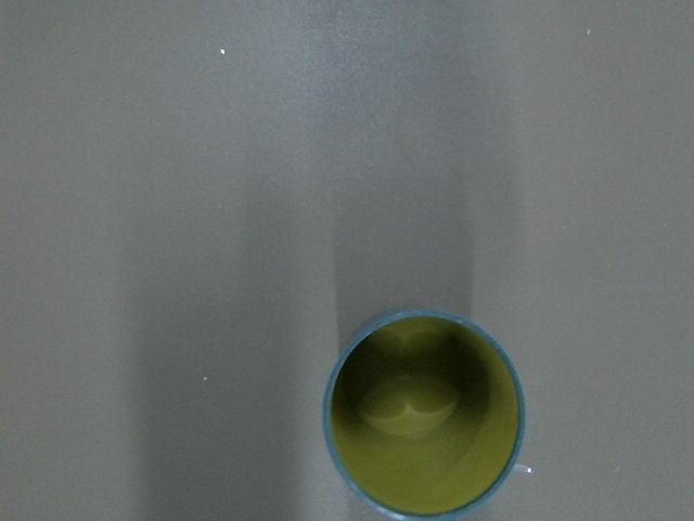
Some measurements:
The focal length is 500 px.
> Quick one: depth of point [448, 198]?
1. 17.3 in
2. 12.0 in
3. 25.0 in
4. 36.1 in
2
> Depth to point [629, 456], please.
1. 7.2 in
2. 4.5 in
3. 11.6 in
3
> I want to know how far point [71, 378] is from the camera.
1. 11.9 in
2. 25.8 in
1
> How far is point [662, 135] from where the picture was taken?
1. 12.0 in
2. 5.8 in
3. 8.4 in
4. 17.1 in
1
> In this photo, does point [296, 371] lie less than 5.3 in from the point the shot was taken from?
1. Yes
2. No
2
